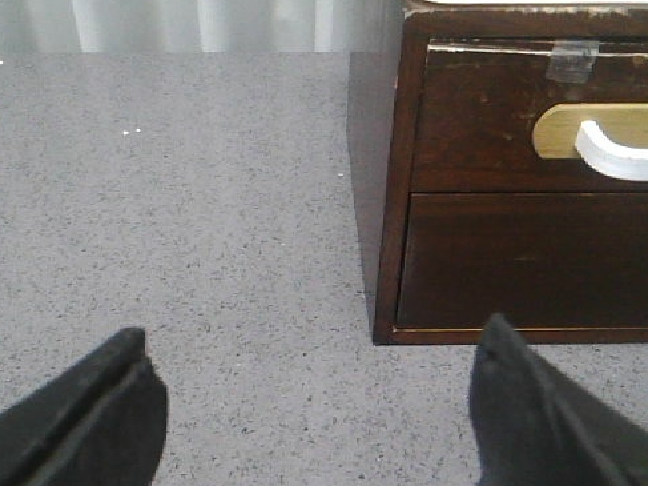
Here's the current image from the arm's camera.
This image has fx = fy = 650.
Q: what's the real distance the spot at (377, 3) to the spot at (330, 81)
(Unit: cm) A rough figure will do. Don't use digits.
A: Thirty-two centimetres.
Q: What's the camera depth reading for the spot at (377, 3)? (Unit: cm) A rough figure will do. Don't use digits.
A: Thirty-seven centimetres.
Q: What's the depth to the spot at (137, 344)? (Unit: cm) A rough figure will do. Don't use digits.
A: Ten centimetres.
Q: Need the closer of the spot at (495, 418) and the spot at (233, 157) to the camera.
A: The spot at (495, 418).
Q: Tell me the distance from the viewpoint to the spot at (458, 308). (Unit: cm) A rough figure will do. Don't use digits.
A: Thirty-nine centimetres.
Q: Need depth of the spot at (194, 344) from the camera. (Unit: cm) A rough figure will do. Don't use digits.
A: Forty centimetres.
